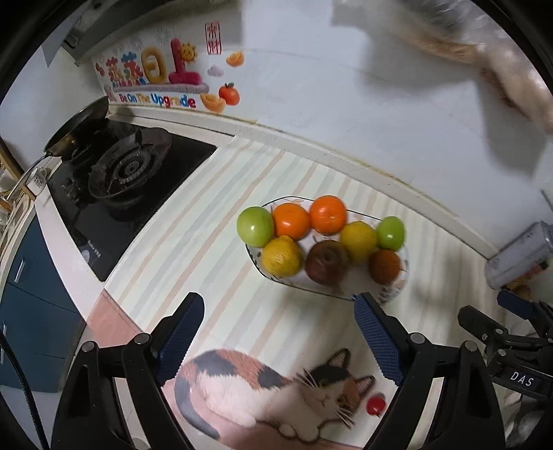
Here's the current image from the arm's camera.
- Give the depth of the surface at [130, 93] relative to the camera. I need it in millimetres.
- about 511mm
- Depth to the surface at [225, 208], please. I need it in millimetres.
- about 385mm
- Along the viewing direction, how far away is the surface at [206, 274]? I need it in millimetres.
- about 324mm
- Distance, the surface at [130, 93] to the surface at [194, 128]? I need it in millimetres.
- about 387mm
